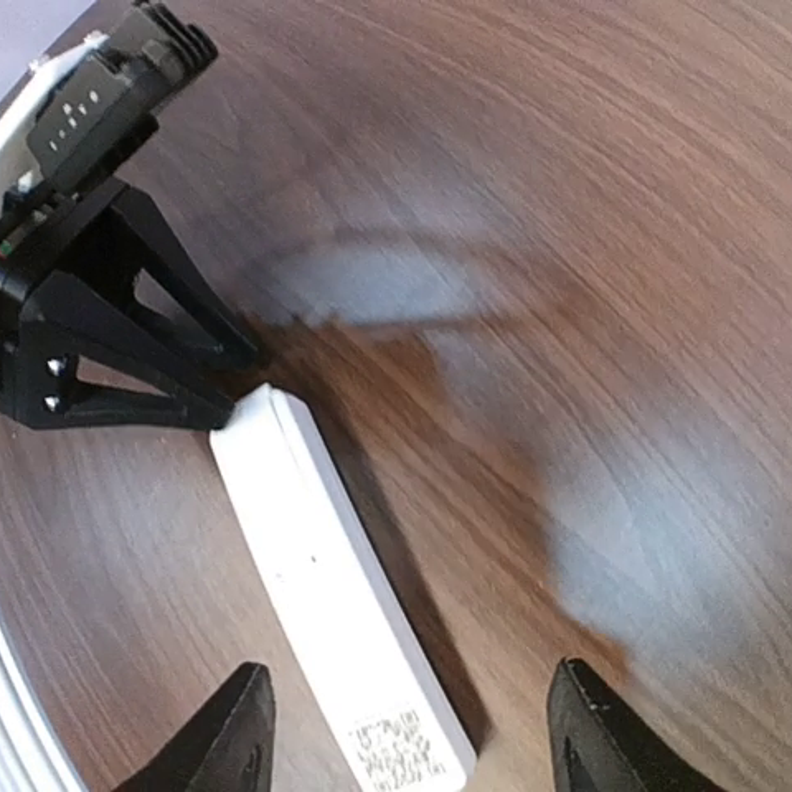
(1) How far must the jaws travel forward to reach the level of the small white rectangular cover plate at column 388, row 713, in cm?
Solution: 3.9 centimeters
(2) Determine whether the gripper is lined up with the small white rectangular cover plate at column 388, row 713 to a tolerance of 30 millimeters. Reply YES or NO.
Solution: NO
